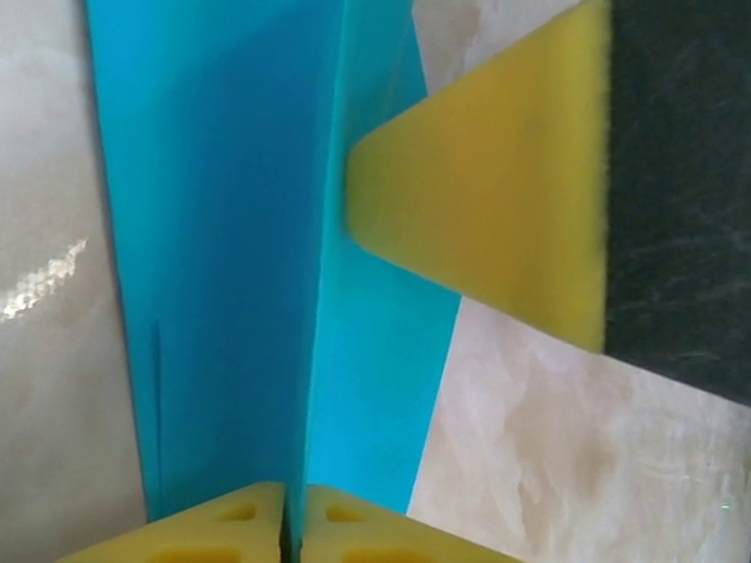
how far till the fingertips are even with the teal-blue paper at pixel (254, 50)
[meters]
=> It's 0.05 m.
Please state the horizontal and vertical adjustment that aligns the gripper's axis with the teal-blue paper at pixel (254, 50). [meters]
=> Move the gripper 0.01 m to the left and 0.06 m up.
